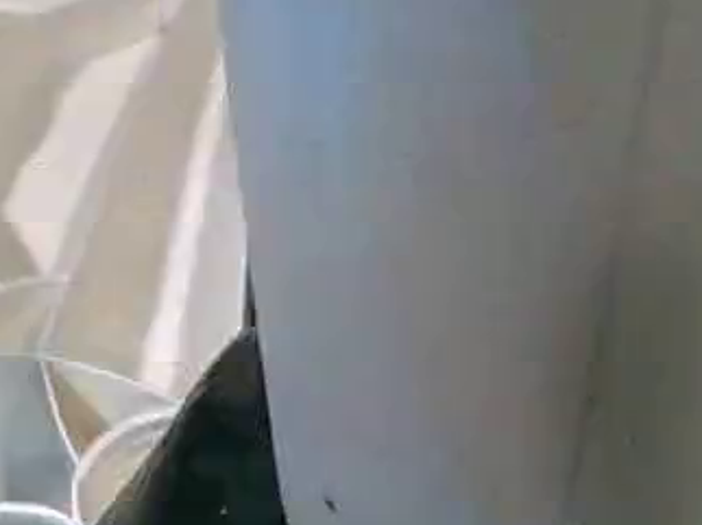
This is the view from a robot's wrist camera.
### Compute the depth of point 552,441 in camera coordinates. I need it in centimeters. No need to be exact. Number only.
5

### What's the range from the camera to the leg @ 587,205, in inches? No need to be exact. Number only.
2

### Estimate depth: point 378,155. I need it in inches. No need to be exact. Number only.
2

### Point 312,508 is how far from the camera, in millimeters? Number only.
66

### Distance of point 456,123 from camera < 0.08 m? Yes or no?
Yes

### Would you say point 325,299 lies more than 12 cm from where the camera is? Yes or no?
No

